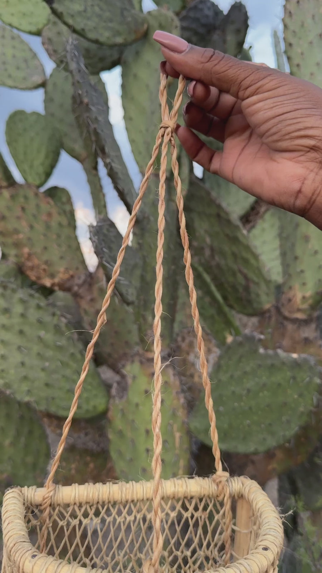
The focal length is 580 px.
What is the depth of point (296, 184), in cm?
49.9
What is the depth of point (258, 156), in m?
0.537
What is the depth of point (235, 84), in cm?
46.9
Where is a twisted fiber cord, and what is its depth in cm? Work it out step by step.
Location: (204, 365)
Opposite edges: (174, 138), (228, 561)
Apparent size = √((228 − 174)² + (561 − 138)²) = 426 px
Real size ≈ 34.5 cm
Distance = focal length × real size ÷ apparent size = 580 × 34.5 ÷ 426 = 47.0 cm
